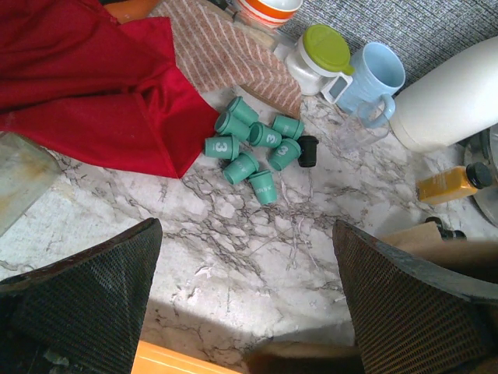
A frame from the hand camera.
Question: Which border of the image, left or right, is farther from the red cloth at (94,87)?
Answer: Right.

Question: Would cropping away the left half of this picture keep the red cloth at (94,87) in view?
Answer: No.

